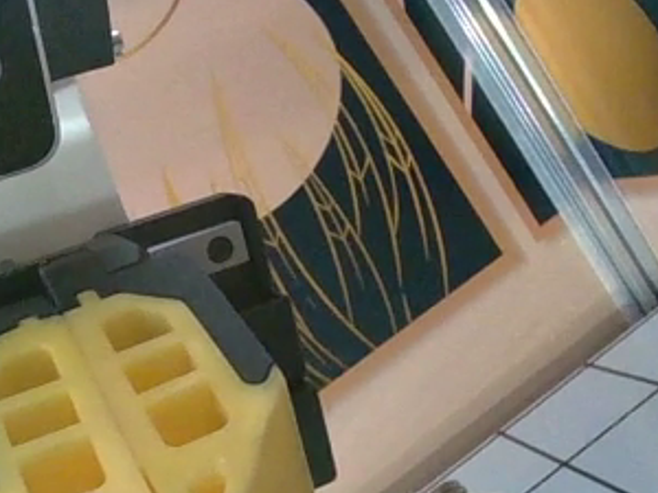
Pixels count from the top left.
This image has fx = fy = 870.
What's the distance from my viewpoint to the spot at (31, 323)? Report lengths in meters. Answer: 0.142
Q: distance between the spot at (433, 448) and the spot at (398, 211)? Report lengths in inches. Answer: 9.0
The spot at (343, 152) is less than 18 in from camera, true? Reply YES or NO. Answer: NO.
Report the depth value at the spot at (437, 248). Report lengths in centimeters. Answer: 83.7
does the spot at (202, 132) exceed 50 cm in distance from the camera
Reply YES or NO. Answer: YES.
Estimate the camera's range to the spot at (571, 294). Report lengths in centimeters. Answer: 87.7
